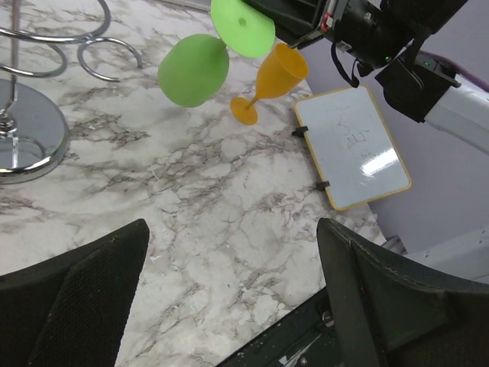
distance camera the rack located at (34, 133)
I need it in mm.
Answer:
Approximately 391 millimetres
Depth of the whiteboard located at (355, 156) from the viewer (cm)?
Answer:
Approximately 73 centimetres
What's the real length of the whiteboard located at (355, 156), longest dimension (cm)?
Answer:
Approximately 29 centimetres
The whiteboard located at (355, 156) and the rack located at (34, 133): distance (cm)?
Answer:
Approximately 64 centimetres
